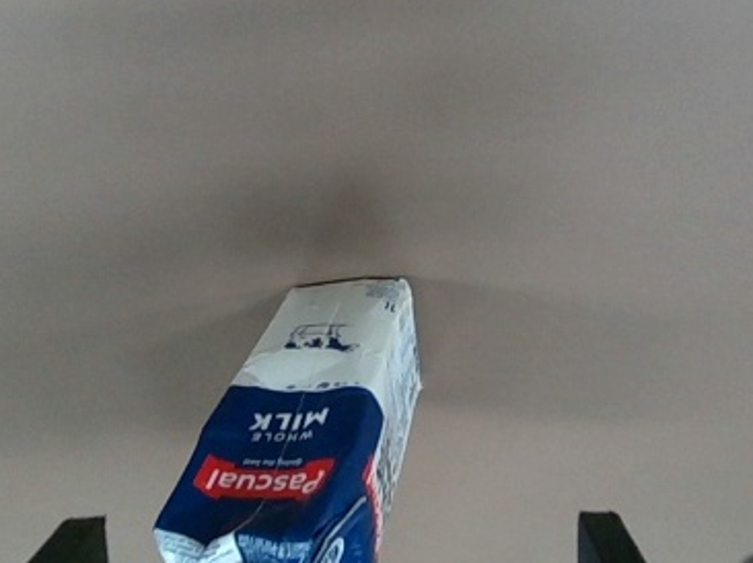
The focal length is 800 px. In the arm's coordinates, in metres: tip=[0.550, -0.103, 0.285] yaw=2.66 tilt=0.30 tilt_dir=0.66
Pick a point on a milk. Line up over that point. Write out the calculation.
Milk: pixel (299, 471)
Spot straight below the gripper: (439, 144)
Error right in the image ≈ -0.044 m
Error up in the image ≈ -0.092 m
Image right, in the arm's axes = (cos(yaw), sin(yaw)) = (cos(2.66), sin(2.66)) = (-0.886, 0.463)
Image up, in the arm's axes = (-sin(yaw), cos(yaw)) = (-0.463, -0.886)
Move = error right × image right + error up × image up = -0.044 × (-0.886, 0.463) + (-0.092) × (-0.463, -0.886) = (0.082, 0.061) m
Goal = tip + move = (0.550, -0.103) + (0.082, 0.061) = (0.632, -0.042) m
Length of the move = √(0.082² + 0.061²) = 0.102 m
Lined up already (within 0.02 m)? 0.102 ≥ 0.02, so no
